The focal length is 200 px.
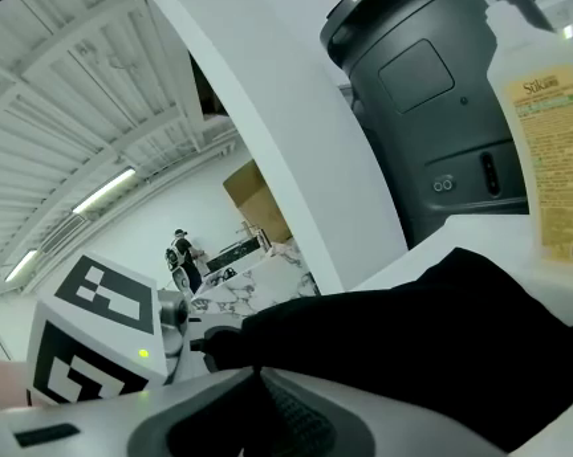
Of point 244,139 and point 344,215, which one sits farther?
point 244,139

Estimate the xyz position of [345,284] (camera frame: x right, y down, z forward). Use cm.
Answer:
(15.3, 13.7, 49.3)

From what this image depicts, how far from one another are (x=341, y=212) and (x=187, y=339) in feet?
1.45

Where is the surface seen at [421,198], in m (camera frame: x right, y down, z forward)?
(0.363, -0.094, 0.512)

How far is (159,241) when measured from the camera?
337.9 cm

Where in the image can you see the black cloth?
(454, 330)

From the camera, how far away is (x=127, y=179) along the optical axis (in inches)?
126.15

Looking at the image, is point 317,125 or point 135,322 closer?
point 135,322

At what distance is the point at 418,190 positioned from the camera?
20.12 inches

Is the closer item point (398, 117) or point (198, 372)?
point (198, 372)

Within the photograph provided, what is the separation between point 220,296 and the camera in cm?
70.2

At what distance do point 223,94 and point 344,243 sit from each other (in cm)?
58.1

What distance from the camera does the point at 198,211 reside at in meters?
3.63

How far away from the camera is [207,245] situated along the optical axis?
362.8cm

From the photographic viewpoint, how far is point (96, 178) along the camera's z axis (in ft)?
7.77

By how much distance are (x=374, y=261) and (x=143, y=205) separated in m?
4.20

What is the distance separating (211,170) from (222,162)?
0.865 feet

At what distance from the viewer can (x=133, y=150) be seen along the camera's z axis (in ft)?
8.71
